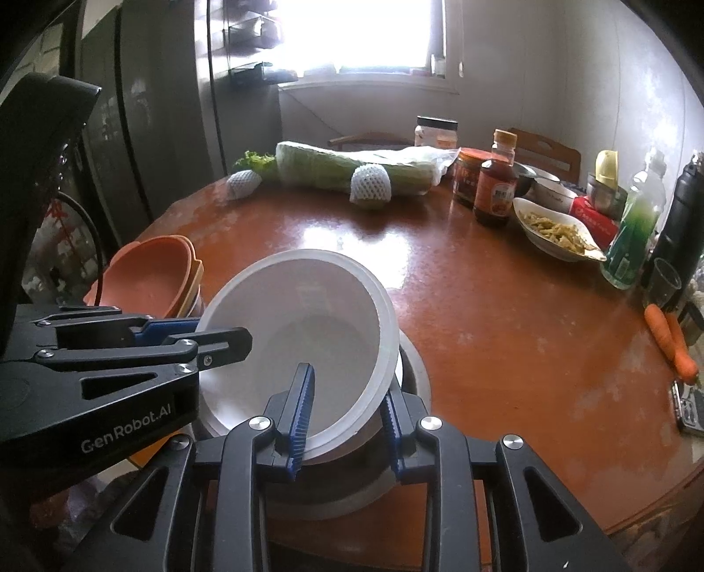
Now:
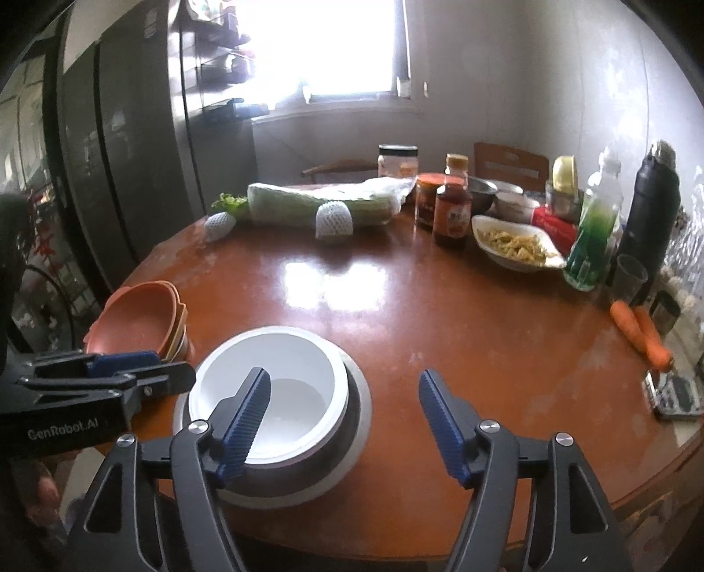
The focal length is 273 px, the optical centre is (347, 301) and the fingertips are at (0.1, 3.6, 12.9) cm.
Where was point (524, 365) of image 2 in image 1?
[569, 357]
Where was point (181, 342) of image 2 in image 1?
[194, 303]
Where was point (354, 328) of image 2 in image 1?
[393, 300]
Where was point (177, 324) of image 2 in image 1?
[191, 282]
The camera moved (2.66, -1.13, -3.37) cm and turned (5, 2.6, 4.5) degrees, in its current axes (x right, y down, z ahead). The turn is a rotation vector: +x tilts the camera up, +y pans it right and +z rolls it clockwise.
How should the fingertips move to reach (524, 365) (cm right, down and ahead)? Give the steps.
Same point in image 1: (569, 357)
Lens distortion: too large to triangulate
Depth by eye ≈ 23.2 cm
Right of the camera ≈ 18.2 cm
Down from the camera ≈ 6.7 cm
Offset = (right, down, depth) − fingertips = (18.2, 6.7, 23.2) − (0.1, 3.6, 12.9) = (18.1, 3.1, 10.3) cm
Between the fingers? no
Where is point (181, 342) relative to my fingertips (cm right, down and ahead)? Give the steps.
Same point in image 1: (194, 303)
Lens distortion: too large to triangulate
Depth by eye ≈ 24.8 cm
Right of the camera ≈ -17.6 cm
Down from the camera ≈ 4.4 cm
Offset = (right, down, depth) − fingertips = (-17.6, 4.4, 24.8) − (0.1, 3.6, 12.9) = (-17.7, 0.8, 11.9) cm
Between the fingers? no
